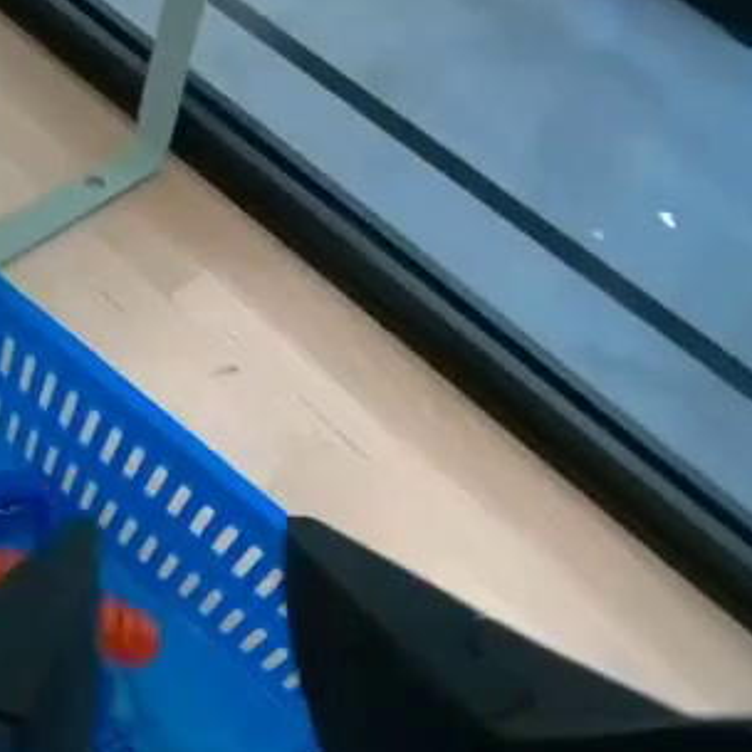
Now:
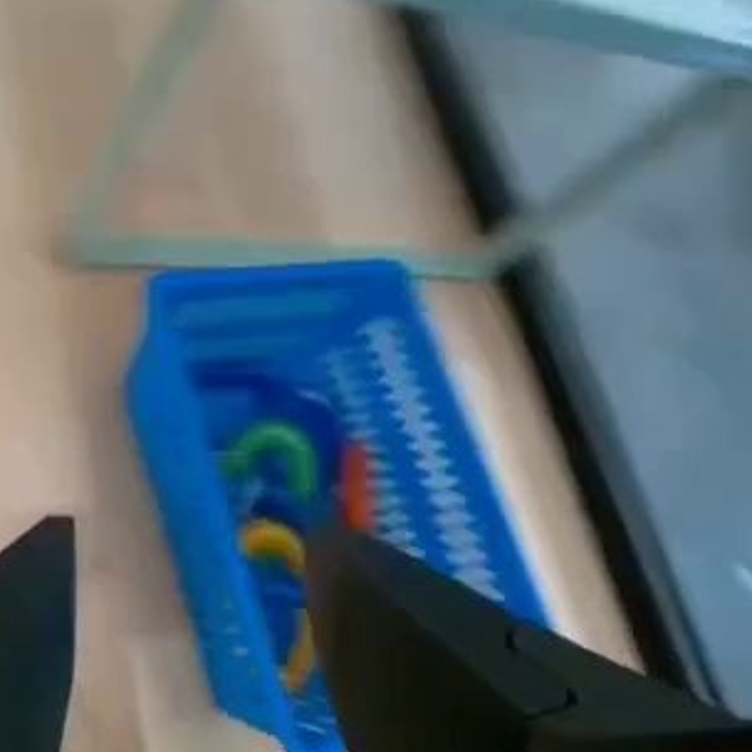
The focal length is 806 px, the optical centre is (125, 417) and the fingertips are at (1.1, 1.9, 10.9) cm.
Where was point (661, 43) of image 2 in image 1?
out of view
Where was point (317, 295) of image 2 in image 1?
out of view
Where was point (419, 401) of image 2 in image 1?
[106, 427]
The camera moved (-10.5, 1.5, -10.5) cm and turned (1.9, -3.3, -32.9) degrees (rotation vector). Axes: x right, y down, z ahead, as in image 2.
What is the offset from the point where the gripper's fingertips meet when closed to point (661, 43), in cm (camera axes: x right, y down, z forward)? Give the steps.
Match in image 1: out of view, so can't triangulate
Depth by eye: about 25.1 cm
Right of the camera: about 16.9 cm
Down from the camera: about -11.8 cm
Offset = (right, down, depth) - fingertips = (16.9, -11.8, 25.1) - (1.1, 1.9, 10.9) = (15.8, -13.7, 14.2) cm
Would closing now pinch that exact spot? no
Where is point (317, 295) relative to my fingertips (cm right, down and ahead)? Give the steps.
Match in image 1: out of view, so can't triangulate
Depth by eye: about 29.9 cm
Right of the camera = (x - centre x) * depth / focal length = (317 - 125) * 29.9 / 806 = 7.1 cm
Down from the camera = (y - centre y) * depth / focal length = (295 - 417) * 29.9 / 806 = -4.5 cm
Offset = (right, down, depth) - fingertips = (7.1, -4.5, 29.9) - (1.1, 1.9, 10.9) = (6.0, -6.4, 19.0) cm
Would closing now pinch that exact spot? no
